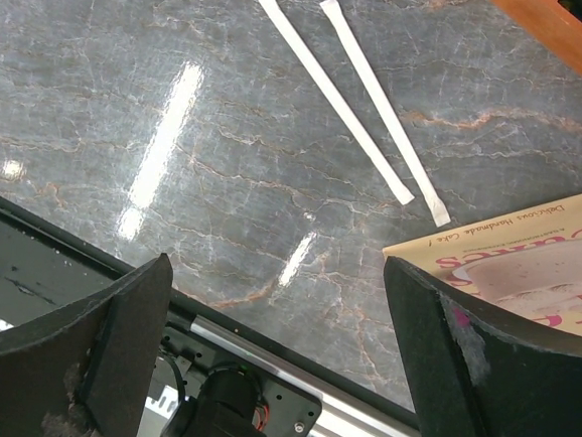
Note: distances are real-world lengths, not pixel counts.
The vector from point (361,106) to point (361,425) has a length of 349 mm.
Point (66,344) and point (375,427) are 448 mm apart.
Looking through the camera, point (361,425) is about 448 mm away.
In camera coordinates, point (361,106) has a depth of 373 mm.
